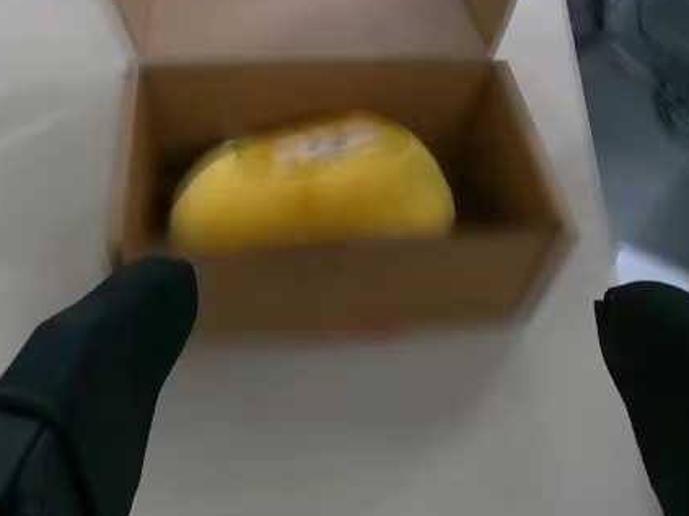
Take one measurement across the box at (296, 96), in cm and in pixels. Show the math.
Actual span ≈ 14.8 cm
Opposite edges: (125, 112), (513, 78)
Span in pixels = √((513 − 125)² + (112 − 78)²) = 389 px
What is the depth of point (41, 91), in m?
0.32
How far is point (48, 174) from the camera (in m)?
0.29
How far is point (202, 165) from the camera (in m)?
0.24
